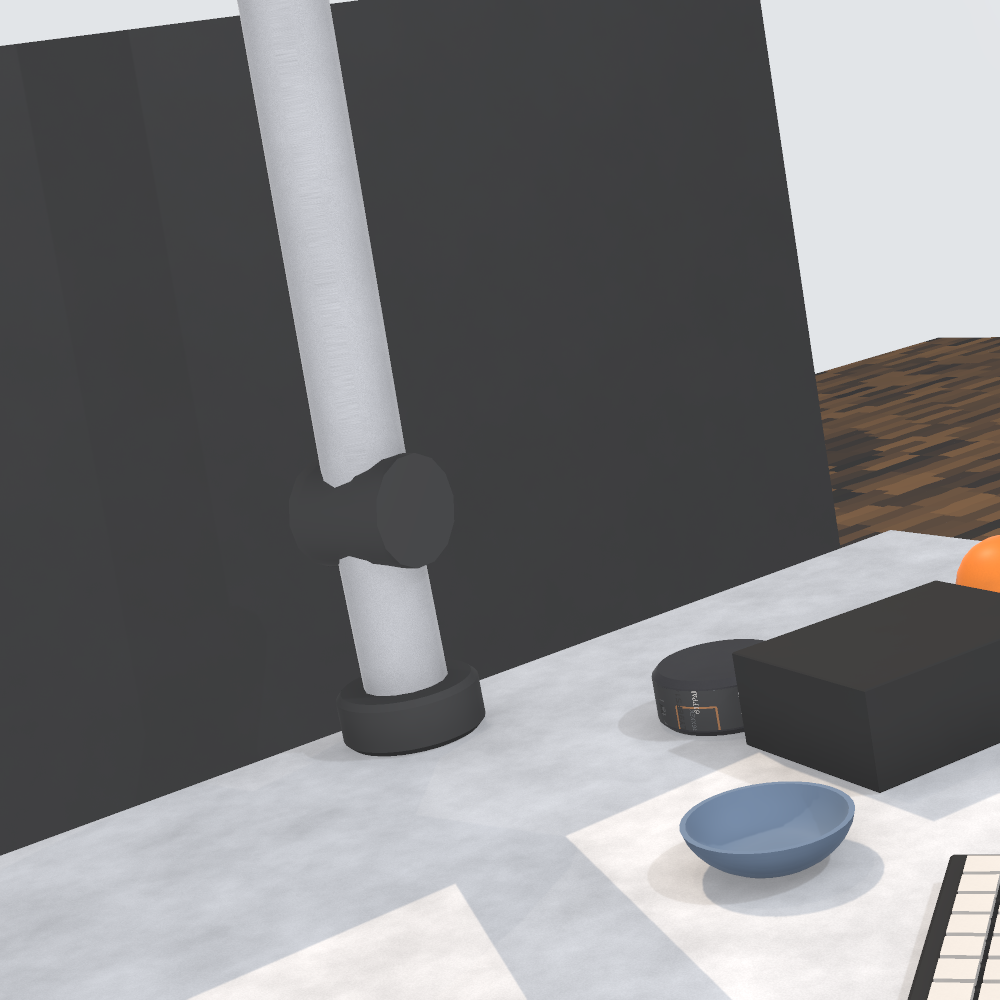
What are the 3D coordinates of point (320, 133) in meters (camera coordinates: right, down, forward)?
(-0.109, -0.222, 1.050)

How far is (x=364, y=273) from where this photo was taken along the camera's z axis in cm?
107.3

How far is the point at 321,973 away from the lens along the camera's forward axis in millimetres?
819

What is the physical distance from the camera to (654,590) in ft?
4.604

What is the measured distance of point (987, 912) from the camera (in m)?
0.724

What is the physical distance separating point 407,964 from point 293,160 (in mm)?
493

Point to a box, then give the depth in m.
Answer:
(879, 686), 0.899 m

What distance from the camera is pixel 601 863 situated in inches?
34.80

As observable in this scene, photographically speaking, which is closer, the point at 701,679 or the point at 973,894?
the point at 973,894

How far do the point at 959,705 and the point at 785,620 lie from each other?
1.029 ft

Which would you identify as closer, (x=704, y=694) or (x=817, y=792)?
(x=817, y=792)

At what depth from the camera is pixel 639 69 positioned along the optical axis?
53.45 inches

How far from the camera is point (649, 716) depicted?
3.574 feet

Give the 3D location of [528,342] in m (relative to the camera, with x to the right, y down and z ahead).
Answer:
(0.022, -0.120, 1.322)

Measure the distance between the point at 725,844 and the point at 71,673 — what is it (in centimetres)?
49.3

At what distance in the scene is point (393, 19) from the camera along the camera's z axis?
124.1 centimetres

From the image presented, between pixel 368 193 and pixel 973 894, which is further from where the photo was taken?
pixel 368 193

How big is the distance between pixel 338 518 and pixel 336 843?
212mm
